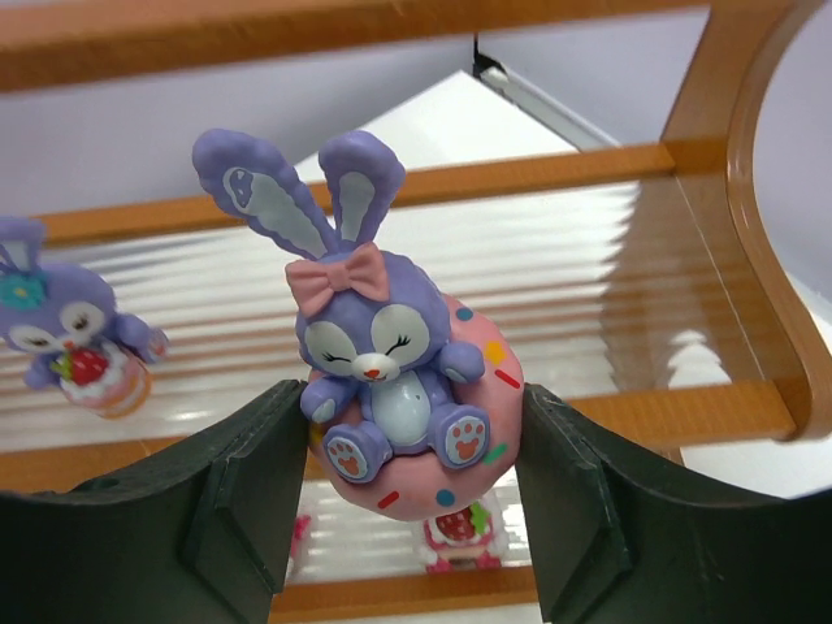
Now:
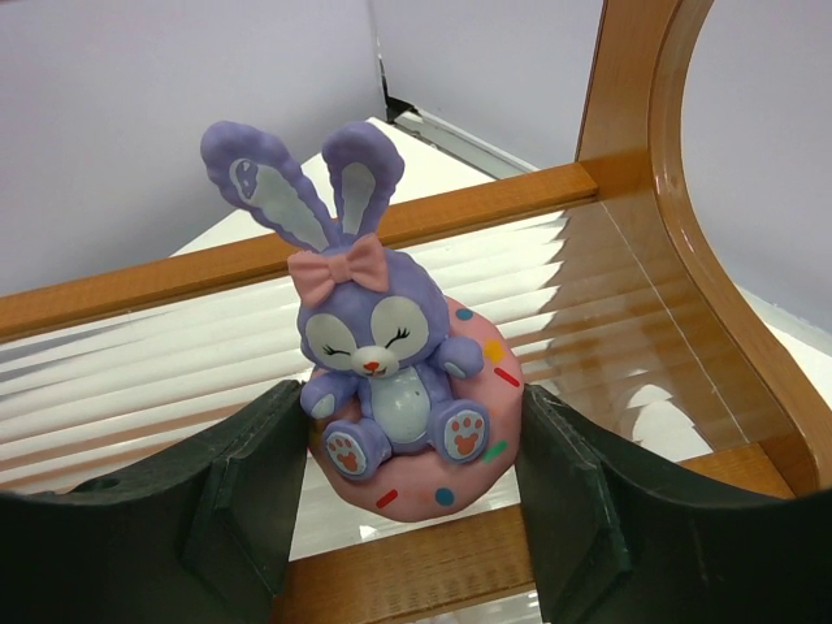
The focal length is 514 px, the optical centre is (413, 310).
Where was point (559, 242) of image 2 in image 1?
[630, 207]
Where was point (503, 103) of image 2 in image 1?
[590, 72]
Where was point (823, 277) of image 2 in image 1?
out of view
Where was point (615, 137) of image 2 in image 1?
[699, 124]
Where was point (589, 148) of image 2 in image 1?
[674, 131]
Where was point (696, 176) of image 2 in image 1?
[766, 165]
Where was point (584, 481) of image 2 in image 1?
on the gripper
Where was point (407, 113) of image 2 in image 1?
[494, 71]
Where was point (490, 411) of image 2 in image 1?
moved
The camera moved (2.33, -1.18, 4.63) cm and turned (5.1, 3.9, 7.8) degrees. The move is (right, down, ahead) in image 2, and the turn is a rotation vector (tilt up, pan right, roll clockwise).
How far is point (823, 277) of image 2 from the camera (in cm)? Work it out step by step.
In image 1: out of view, so can't triangulate
Estimated depth: about 34.1 cm
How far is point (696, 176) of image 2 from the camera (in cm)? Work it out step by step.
In image 1: (766, 165)
Lens distortion: small
Without the rotation = (766, 165) rotated by (-5.1, -3.9, -7.8) degrees = (691, 177)
Disparity in x = 691 - 696 = -5 px, too small to triangulate
Estimated depth: about 36.7 cm
